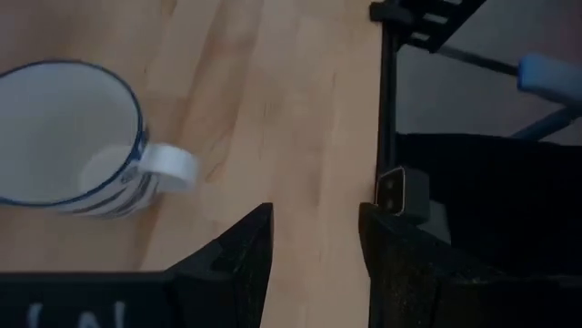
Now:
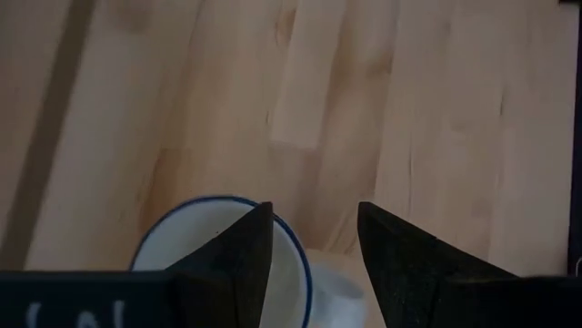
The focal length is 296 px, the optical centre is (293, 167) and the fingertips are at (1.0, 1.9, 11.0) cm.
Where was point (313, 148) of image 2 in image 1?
[184, 97]
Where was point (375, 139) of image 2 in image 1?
[237, 95]
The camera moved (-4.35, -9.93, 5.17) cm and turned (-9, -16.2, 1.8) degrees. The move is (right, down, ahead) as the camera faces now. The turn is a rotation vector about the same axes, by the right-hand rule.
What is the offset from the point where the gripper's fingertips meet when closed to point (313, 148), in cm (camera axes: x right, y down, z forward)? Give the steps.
Match in image 1: (184, 97)
Lens distortion: small
With the camera's turn undone = (184, 97) rotated by (9, 16.2, -1.8) degrees = (267, 54)
Shift in y = 54 - 148 = -94 px
Pixels from centre = 54 - 167 = -113 px
Depth = (focal length · move down - pixels from centre · move ahead) / shift = (296 · (-9.93) - (-113) · 5.17) / (-94) = (-2939.28 - (-584.21)) / (-94) = -2355.07 / (-94) = 25.1 cm
Right of the camera = (x - centre x) · depth / focal length = (313 - 293) · 25.1 / 296 = 1.7 cm
Down from the camera = (y - centre y) · depth / focal length = (148 - 167) · 25.1 / 296 = -1.6 cm
Offset = (right, down, depth) - fingertips = (1.7, -1.6, 25.1) - (1.0, 1.9, 11.0) = (0.7, -3.5, 14.1) cm
If I closed now, would that point be between the fingertips? no
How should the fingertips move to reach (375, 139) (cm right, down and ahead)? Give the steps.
Match in image 1: (237, 95)
Lens distortion: small
With the camera's turn undone = (237, 95) rotated by (9, 16.2, -1.8) degrees = (318, 45)
Shift in y = 45 - 139 = -94 px
Pixels from centre = 45 - 167 = -122 px
Depth = (focal length · move down - pixels from centre · move ahead) / shift = (296 · (-9.93) - (-122) · 5.17) / (-94) = (-2939.28 - (-630.74)) / (-94) = -2308.54 / (-94) = 24.6 cm
Right of the camera = (x - centre x) · depth / focal length = (375 - 293) · 24.6 / 296 = 6.8 cm
Down from the camera = (y - centre y) · depth / focal length = (139 - 167) · 24.6 / 296 = -2.3 cm
Offset = (right, down, depth) - fingertips = (6.8, -2.3, 24.6) - (1.0, 1.9, 11.0) = (5.8, -4.2, 13.6) cm
If I closed now, would that point be between the fingertips? no
